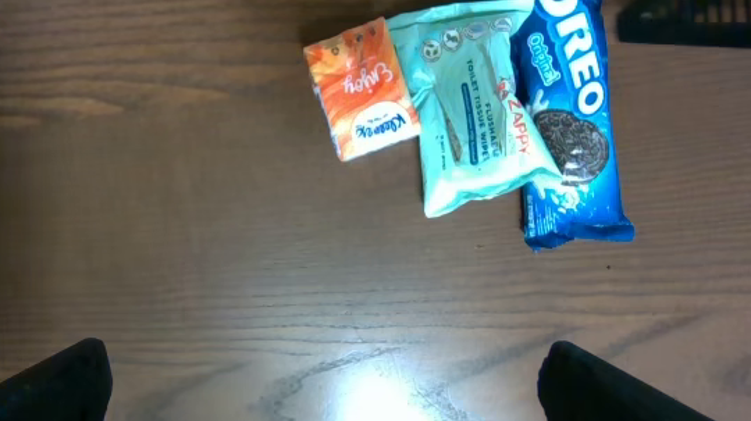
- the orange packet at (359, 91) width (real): 0.050 m
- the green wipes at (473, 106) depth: 0.260 m
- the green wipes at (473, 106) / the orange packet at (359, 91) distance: 0.067 m
